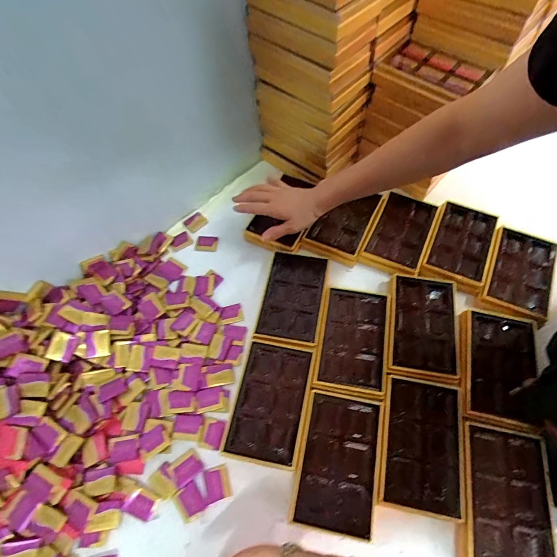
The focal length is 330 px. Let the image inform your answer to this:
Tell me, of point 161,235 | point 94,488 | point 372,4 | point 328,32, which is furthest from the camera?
point 161,235

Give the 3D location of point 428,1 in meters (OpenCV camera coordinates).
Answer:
(0.239, -0.438, 0.539)

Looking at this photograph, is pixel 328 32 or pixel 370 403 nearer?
pixel 370 403

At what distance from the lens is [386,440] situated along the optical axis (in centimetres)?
42.6

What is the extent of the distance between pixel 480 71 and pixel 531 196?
22.7 cm

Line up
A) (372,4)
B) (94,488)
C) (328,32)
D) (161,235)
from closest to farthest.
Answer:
(94,488) → (372,4) → (328,32) → (161,235)

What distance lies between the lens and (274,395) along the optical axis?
0.47 meters

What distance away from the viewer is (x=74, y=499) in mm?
430

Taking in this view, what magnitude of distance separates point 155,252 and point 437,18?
1.999 ft

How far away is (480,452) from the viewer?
1.349 feet

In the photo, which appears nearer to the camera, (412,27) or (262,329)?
(262,329)

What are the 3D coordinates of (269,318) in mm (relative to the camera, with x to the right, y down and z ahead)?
(-14, 65, 522)

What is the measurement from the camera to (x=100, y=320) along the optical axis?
20.75 inches

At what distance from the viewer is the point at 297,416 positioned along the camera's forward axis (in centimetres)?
45.2

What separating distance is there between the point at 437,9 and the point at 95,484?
0.86m

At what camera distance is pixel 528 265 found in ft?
1.83

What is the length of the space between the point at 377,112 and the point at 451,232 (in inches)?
10.18

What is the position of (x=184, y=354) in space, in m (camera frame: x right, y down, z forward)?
(-0.144, 0.119, 0.513)

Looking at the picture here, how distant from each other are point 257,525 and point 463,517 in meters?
0.26

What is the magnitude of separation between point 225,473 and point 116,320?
284 millimetres

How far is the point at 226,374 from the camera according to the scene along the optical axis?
19.67 inches

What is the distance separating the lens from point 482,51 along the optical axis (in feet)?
1.71

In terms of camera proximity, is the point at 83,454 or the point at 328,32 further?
the point at 328,32
